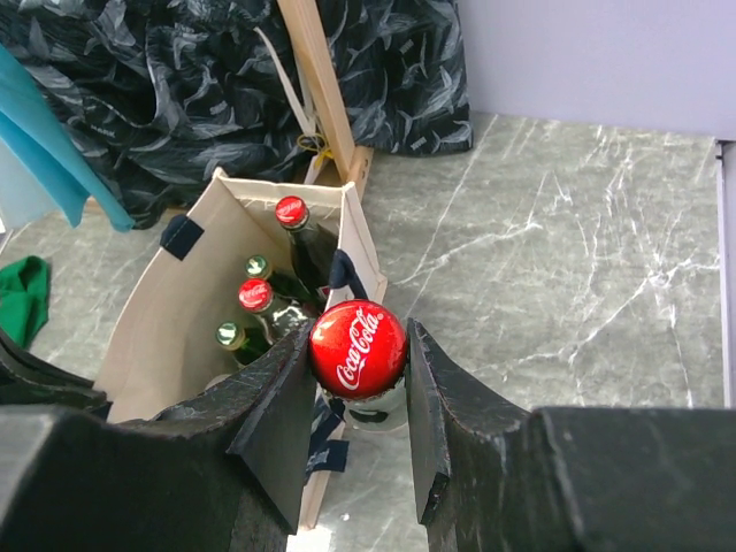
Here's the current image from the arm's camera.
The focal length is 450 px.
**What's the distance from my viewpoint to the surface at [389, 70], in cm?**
64.9

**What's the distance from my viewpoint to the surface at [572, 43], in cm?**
59.9

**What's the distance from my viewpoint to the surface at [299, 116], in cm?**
55.0

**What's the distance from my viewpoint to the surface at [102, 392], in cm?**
38.8

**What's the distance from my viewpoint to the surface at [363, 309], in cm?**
12.7

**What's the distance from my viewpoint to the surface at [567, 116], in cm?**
71.7

